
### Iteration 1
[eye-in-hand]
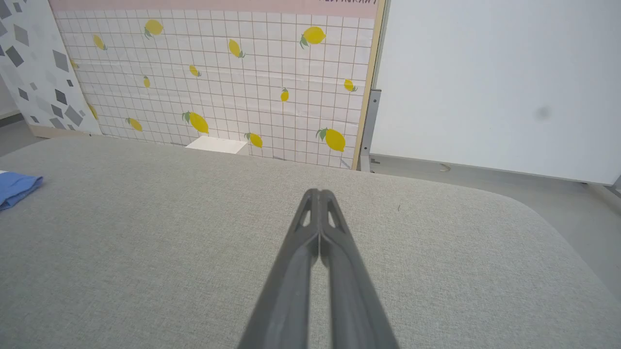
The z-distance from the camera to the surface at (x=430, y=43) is 877 millimeters.
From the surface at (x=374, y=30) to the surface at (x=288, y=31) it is 275 millimeters.
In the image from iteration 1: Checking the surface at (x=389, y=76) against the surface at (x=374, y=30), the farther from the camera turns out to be the surface at (x=389, y=76).
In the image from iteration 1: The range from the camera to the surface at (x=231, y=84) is 913 millimeters.

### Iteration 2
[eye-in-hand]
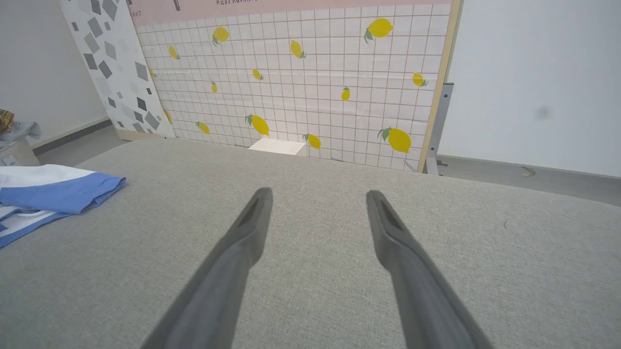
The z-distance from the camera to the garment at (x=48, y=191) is 353 millimeters.
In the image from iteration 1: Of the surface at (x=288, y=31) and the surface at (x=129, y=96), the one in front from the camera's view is the surface at (x=288, y=31).

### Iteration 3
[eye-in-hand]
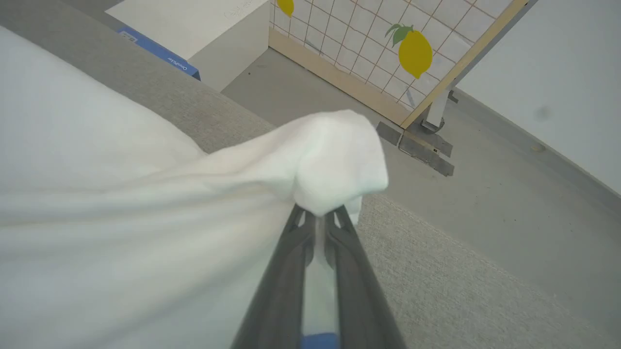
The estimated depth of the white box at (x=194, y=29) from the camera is 496 millimeters.
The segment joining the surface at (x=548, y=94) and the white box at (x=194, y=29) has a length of 880 millimeters.
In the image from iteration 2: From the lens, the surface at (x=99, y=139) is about 1619 millimeters away.
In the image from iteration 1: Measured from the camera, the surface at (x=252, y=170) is 432 millimeters away.
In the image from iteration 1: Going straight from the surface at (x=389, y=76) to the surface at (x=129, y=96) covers 1118 millimeters.
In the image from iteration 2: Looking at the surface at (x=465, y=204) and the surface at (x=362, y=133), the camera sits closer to the surface at (x=465, y=204).
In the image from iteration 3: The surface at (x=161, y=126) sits 151 millimeters from the camera.
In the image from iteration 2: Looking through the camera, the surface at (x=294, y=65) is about 869 millimeters away.
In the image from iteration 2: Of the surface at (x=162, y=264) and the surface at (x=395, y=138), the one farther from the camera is the surface at (x=395, y=138).
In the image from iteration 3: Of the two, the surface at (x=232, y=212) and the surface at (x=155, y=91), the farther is the surface at (x=155, y=91).
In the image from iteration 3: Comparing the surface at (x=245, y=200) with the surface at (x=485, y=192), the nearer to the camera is the surface at (x=245, y=200).
